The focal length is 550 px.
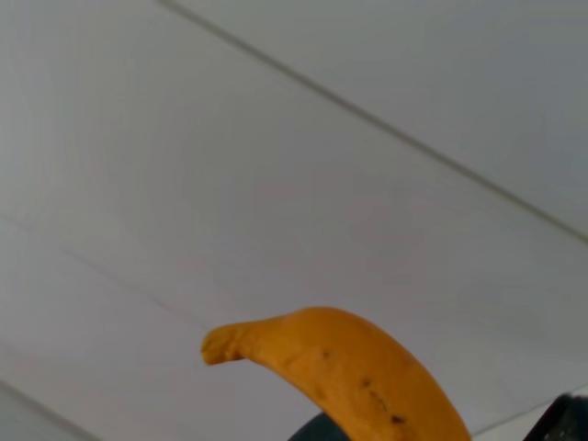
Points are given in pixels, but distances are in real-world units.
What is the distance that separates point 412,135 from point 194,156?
6.94 inches

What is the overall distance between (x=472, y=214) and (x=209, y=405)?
54.6 cm

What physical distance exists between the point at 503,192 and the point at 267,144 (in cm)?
15.9

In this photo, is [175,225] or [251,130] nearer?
[251,130]

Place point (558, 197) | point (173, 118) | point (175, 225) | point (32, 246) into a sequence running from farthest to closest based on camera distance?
point (32, 246)
point (175, 225)
point (173, 118)
point (558, 197)

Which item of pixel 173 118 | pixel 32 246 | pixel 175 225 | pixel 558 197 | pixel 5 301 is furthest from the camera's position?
pixel 5 301

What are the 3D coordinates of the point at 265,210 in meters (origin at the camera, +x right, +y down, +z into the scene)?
(-0.028, -0.009, 0.443)

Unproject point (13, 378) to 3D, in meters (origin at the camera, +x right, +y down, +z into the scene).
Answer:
(-0.575, 0.313, 1.126)

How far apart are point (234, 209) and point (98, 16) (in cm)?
17.2

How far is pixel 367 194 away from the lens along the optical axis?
0.386 metres

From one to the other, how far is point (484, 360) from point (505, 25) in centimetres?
28.8

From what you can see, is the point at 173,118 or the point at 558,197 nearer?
the point at 558,197

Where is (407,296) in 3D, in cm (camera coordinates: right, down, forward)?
(8.6, 5.9, 44.6)

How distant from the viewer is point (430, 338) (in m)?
0.473

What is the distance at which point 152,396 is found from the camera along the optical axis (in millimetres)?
847

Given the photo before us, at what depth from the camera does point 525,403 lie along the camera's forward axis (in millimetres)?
487

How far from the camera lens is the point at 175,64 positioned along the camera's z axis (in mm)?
373

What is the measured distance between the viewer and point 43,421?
1246 mm

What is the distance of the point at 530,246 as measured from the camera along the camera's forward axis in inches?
14.31

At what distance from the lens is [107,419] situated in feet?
3.456

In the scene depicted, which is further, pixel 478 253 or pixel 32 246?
pixel 32 246

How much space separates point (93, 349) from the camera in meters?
0.805

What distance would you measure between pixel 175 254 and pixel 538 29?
0.380m
